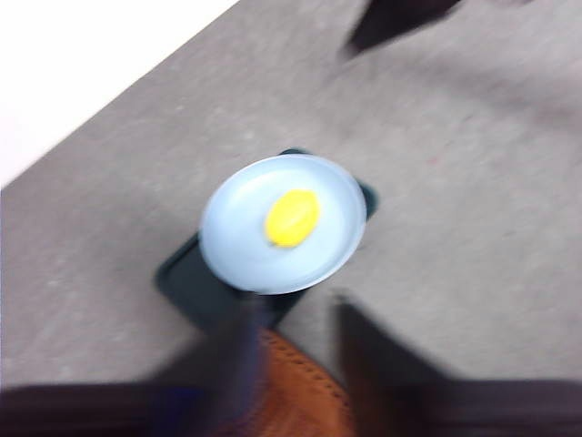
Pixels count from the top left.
<question>Find the true width of the lemon near x=292, y=218.</question>
<answer>5.6 cm.</answer>
<question>Estimate the distance between the camera and the black tray near x=205, y=299.</question>
<answer>49.0 cm.</answer>
<question>The lemon near x=292, y=218 — how long is it?</question>
<answer>7.9 cm.</answer>
<question>So how far is the lemon near x=292, y=218 from the black tray near x=205, y=299?</question>
<answer>14.2 cm.</answer>
<question>What's the range from the camera to the lemon near x=292, y=218?</question>
<answer>48.7 cm.</answer>
